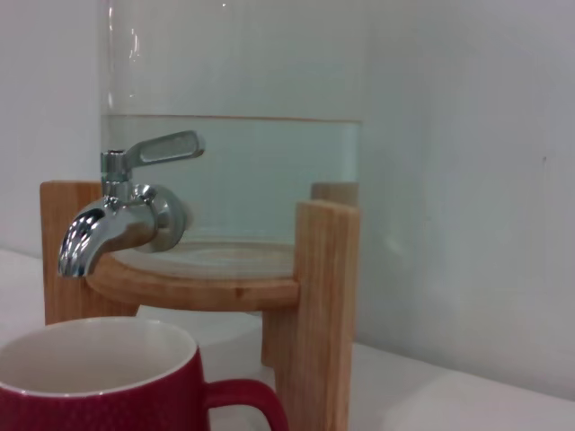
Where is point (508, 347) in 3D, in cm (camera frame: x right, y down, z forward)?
(15.6, 9.5, 39.9)

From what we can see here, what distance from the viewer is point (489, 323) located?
404mm

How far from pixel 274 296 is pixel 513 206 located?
20.9 centimetres

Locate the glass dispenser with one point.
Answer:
(234, 171)

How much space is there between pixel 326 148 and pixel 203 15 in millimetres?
86

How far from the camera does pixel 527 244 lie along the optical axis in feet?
1.25

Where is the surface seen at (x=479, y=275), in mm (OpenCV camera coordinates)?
(137, 42, 403)

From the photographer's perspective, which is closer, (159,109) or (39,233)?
(159,109)

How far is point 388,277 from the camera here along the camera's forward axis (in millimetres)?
442

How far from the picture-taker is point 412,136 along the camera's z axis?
1.359 ft

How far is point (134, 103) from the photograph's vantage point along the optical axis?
26.6 centimetres

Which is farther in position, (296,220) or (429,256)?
(429,256)

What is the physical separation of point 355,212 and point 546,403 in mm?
225

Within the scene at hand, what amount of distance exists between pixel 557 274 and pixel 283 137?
0.23m

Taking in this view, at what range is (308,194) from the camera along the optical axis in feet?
0.90

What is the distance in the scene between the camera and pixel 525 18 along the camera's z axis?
0.36 metres

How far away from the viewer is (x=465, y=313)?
41.2 cm
